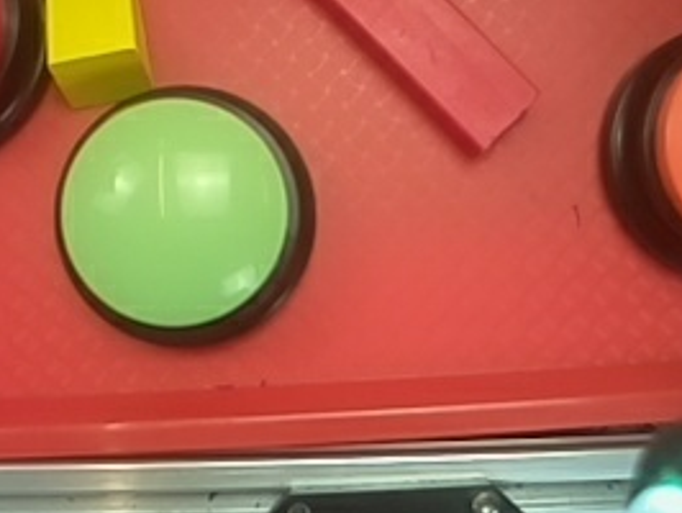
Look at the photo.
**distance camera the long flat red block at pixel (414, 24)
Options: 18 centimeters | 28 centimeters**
28 centimeters

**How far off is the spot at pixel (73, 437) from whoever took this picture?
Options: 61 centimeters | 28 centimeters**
28 centimeters

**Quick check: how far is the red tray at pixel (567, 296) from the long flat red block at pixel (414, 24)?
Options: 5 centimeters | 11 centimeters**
11 centimeters

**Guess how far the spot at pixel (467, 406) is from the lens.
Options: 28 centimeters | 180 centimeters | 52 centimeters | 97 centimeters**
28 centimeters

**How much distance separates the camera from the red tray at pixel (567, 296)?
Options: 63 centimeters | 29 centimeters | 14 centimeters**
29 centimeters

